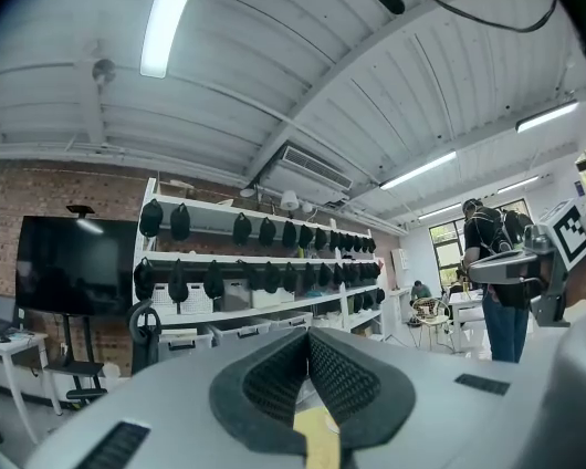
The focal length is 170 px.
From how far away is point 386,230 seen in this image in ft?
14.758

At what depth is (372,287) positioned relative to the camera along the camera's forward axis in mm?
2328

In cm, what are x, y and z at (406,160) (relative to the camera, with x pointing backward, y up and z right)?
(-226.0, 121.6, 179.9)

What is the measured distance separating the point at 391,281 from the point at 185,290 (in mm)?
4865

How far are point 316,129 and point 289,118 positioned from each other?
51.9 centimetres

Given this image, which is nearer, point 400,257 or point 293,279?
point 293,279

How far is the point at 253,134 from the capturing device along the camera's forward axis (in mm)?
1827

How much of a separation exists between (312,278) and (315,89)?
1791mm

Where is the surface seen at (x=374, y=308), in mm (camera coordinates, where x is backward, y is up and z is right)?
(-2400, -1198, 1318)

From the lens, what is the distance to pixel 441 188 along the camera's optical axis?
2.974 metres

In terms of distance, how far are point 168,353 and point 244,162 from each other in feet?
7.565

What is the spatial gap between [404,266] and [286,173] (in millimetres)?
4430

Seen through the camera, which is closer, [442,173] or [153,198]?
[153,198]

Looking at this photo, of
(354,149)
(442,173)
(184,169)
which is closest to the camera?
(184,169)

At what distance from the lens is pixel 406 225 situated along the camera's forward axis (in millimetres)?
5114

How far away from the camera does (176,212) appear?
3.462ft

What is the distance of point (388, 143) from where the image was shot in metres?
1.947

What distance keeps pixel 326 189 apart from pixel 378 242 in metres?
2.713

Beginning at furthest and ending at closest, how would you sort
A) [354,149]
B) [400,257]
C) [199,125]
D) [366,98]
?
[400,257] > [354,149] > [199,125] > [366,98]

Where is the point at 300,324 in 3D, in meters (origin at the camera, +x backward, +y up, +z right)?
(-1.392, -0.814, 0.057)

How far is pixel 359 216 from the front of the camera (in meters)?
3.401

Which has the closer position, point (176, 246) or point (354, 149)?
point (176, 246)

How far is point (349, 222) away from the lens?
363.4cm
